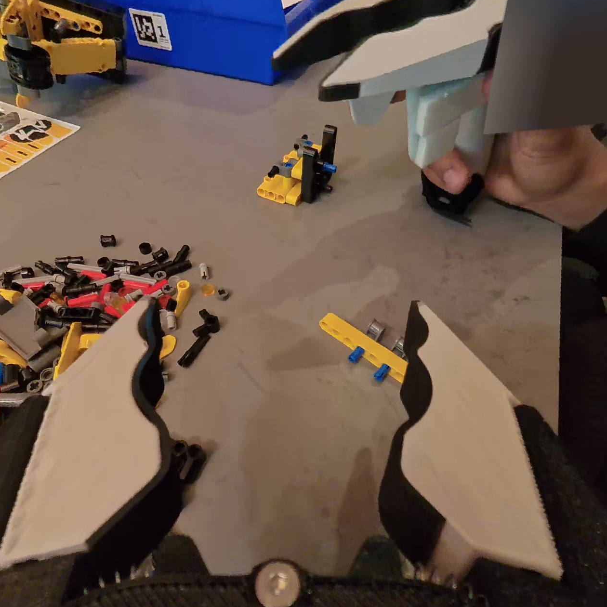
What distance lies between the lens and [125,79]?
0.409 metres

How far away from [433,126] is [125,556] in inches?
8.14

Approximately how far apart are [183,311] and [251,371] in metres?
0.058

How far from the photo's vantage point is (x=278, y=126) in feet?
1.189

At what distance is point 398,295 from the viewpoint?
9.42 inches

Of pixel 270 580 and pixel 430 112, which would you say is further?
pixel 430 112

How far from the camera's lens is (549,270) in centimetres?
25.9

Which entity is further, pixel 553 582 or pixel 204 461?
pixel 204 461

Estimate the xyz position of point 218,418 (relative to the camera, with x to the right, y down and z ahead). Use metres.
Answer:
(-0.042, 0.056, 0.182)

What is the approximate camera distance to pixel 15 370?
0.607ft

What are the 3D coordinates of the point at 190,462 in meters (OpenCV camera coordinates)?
(-0.050, 0.070, 0.160)

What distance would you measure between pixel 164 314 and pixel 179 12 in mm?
327

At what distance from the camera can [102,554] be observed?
5.6cm

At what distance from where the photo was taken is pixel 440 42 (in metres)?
0.163

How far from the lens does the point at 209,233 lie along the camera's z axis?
0.268m

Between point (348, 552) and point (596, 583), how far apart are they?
114mm
